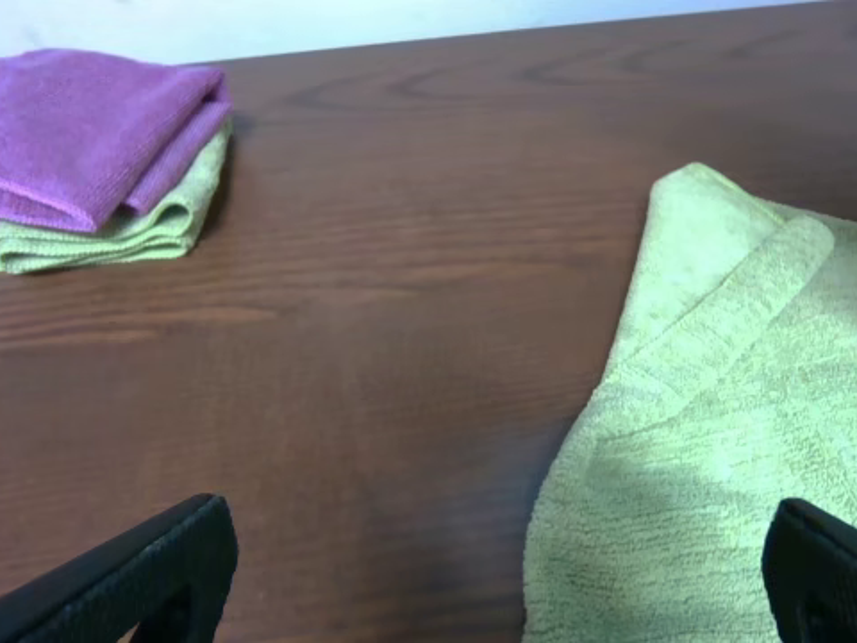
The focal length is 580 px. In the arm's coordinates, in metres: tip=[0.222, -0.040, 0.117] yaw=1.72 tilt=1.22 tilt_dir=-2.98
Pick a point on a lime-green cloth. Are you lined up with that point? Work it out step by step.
Lime-green cloth: pixel (20, 249)
Where the gripper would land if lowered straight down: below the image
Offset right in the image ≈ -0.262 m
Offset up in the image ≈ 0.202 m
Image right, in the arm's axes = (cos(yaw), sin(yaw)) = (cos(1.72), sin(1.72)) = (-0.149, 0.989)
Image up, in the arm's axes = (-sin(yaw), cos(yaw)) = (-0.989, -0.149)
Move = offset right × image right + offset up × image up = -0.262 × (-0.149, 0.989) + 0.202 × (-0.989, -0.149) = (-0.161, -0.289) m
Target = tip + move = (0.222, -0.040) + (-0.161, -0.289) = (0.061, -0.329) m
Distance to move = √((-0.161)² + (-0.289)²) = 0.331 m
Lined up (within 0.02 m)? 0.331 ≥ 0.02, so no
